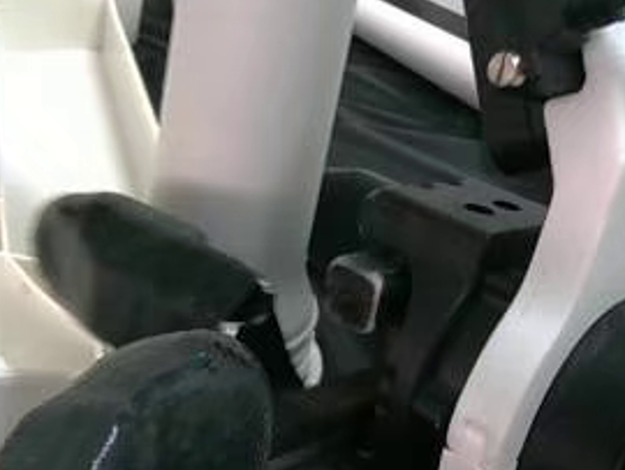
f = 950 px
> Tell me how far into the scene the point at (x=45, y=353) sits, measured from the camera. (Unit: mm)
198 millimeters
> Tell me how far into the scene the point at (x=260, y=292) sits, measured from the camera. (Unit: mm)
163 millimeters
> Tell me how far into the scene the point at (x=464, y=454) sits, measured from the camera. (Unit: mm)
152 millimeters
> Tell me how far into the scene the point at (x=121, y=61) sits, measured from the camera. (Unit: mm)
367 millimeters
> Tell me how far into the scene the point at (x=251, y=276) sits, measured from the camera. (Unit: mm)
164 millimeters
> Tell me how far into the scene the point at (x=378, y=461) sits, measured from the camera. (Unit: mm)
172 millimeters
